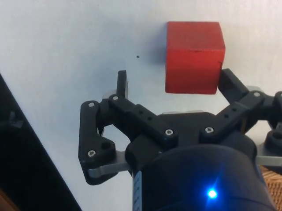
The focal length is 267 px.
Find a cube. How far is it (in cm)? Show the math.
Position in the image: (194, 57)
Opposite edges: (165, 56), (224, 58)
Span in the image = sqrt((224 - 165)^2 + (58 - 56)^2) = 59 px
Real span ≈ 4.4 cm
Distance from the camera = focal length * real span / span in the image = 267 * 4.4 / 59 = 19.9 cm
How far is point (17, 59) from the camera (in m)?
0.304
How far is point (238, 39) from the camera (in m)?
0.265
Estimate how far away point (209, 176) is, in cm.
10.6
